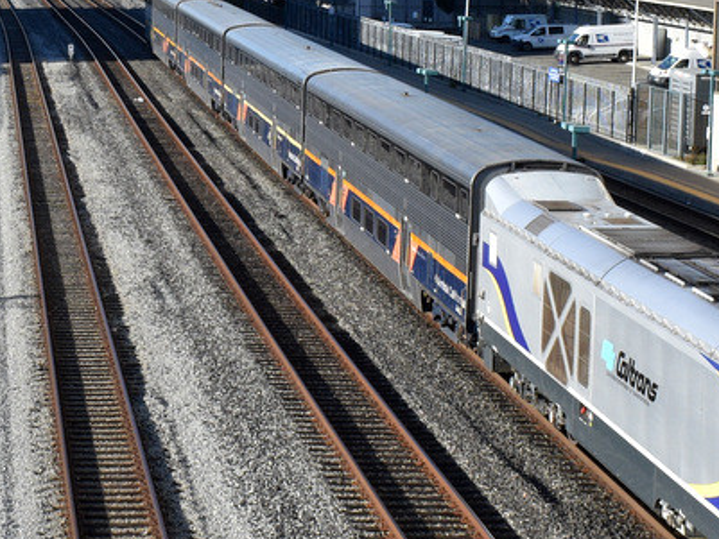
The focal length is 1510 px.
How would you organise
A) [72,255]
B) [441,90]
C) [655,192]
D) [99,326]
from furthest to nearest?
[441,90] > [655,192] > [72,255] > [99,326]

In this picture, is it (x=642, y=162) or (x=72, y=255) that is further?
(x=642, y=162)

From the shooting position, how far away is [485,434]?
22132 millimetres

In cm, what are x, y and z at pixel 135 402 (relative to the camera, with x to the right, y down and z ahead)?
(-341, 201, 2353)

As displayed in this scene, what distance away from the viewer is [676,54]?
69.8 m

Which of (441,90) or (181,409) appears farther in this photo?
(441,90)

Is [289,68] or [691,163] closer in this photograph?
[289,68]

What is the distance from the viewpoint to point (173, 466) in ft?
68.2

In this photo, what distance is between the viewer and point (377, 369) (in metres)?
25.2

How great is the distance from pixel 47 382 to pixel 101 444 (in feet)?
11.0

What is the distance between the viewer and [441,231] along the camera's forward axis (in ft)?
83.1

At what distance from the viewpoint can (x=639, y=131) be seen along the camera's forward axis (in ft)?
172

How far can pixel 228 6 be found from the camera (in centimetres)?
5697

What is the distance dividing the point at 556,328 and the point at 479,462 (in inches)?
86.1

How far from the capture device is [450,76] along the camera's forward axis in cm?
6945

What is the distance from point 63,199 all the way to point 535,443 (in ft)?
69.4

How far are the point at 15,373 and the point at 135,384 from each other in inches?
85.9

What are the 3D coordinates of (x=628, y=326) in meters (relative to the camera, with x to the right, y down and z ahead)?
(3.18, 0.68, 17.80)

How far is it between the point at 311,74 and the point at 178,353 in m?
12.2

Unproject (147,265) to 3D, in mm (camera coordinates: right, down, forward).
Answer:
(-4487, -93, 32609)

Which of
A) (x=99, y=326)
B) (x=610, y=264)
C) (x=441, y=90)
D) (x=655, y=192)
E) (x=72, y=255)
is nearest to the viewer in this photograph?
(x=610, y=264)

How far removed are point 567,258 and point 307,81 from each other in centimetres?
1764

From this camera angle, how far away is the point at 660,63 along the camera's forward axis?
70855 mm
